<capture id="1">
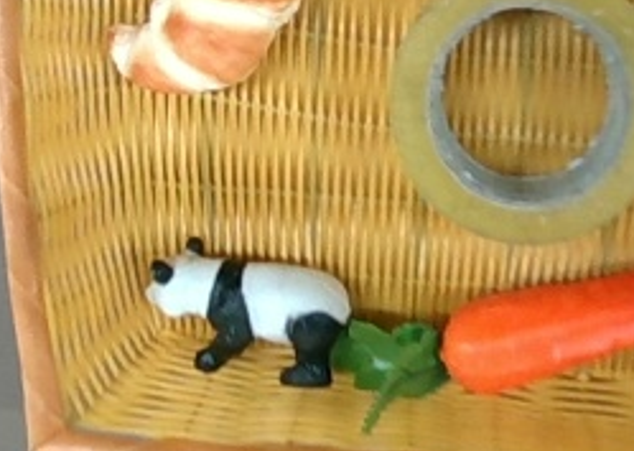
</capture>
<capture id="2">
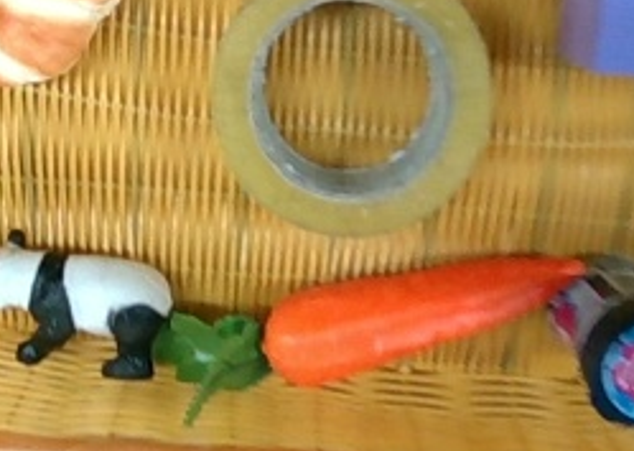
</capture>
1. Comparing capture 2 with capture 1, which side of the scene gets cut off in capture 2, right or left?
Left.
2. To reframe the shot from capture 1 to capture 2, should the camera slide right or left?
Right.
